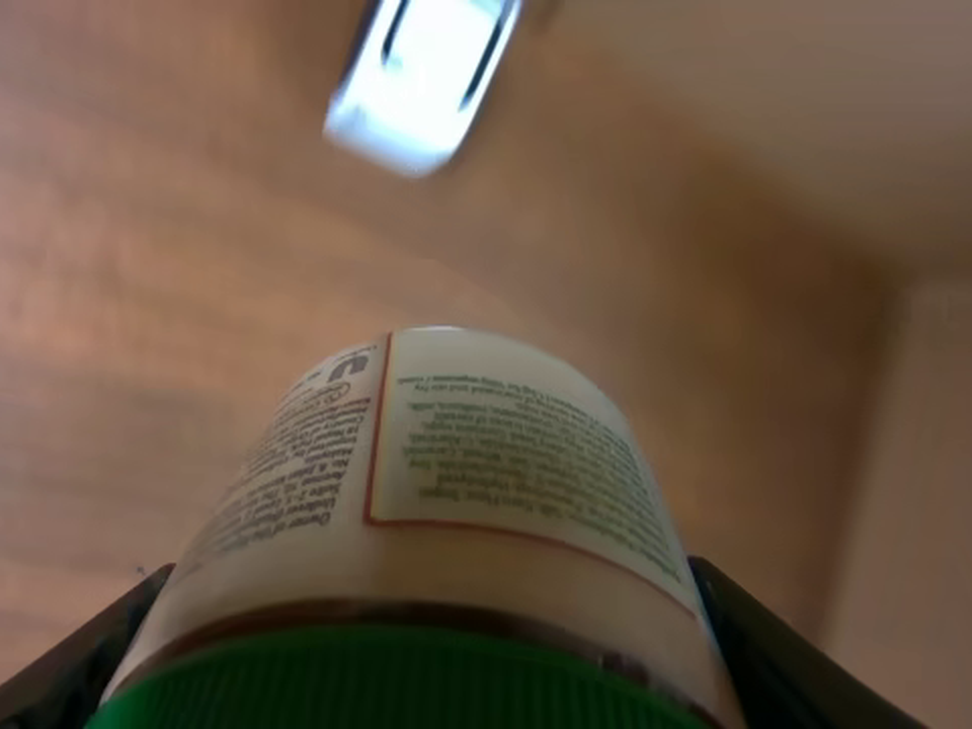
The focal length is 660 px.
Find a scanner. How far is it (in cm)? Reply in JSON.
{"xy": [420, 82], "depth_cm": 43.5}
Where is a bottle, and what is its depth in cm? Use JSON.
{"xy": [456, 487], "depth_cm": 7.1}
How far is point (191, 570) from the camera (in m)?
0.07
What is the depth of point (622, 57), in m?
0.59
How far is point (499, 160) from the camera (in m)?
0.55
